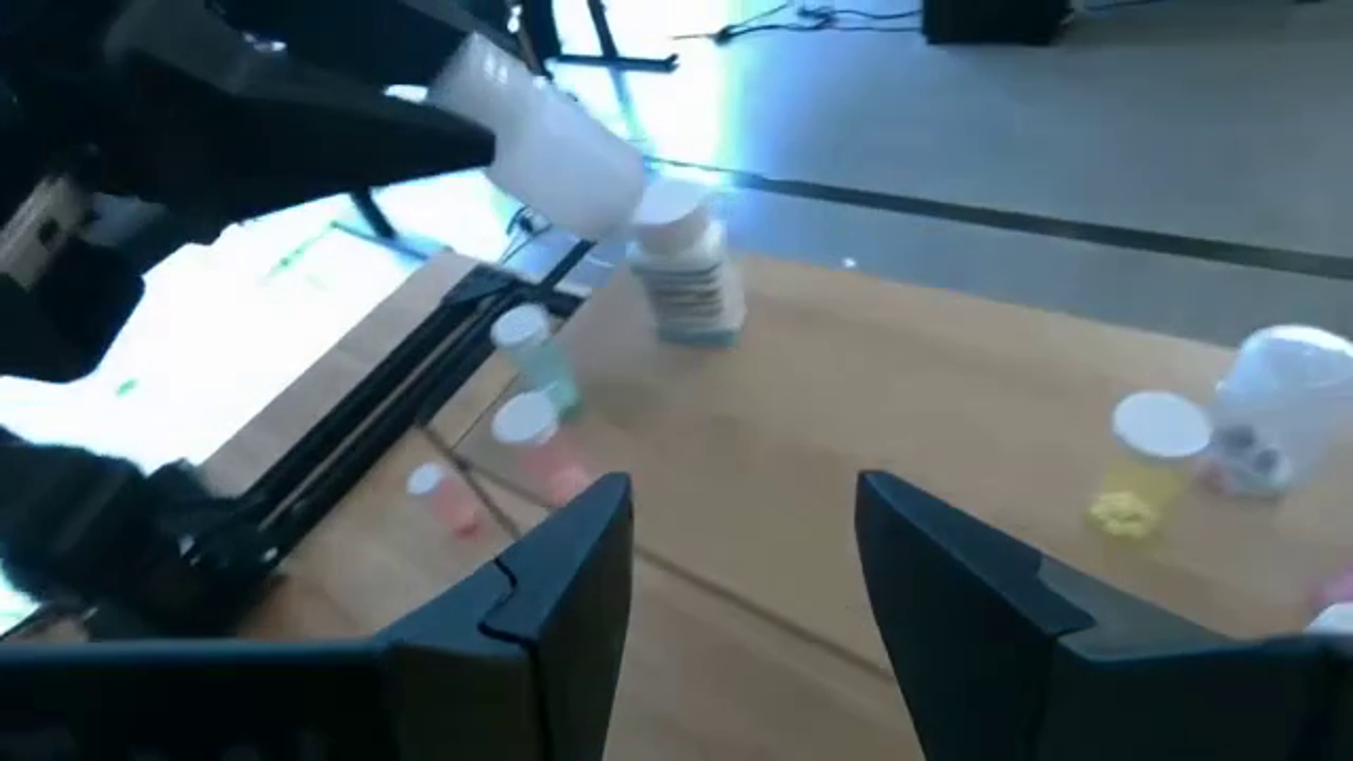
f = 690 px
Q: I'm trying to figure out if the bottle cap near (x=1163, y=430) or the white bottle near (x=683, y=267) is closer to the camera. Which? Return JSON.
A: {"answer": "bottle cap"}
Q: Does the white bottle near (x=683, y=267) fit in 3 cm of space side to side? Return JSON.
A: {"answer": false}
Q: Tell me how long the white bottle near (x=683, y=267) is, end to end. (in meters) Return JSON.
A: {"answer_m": 0.089}
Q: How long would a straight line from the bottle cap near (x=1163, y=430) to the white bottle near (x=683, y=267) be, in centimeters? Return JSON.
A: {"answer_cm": 20.8}
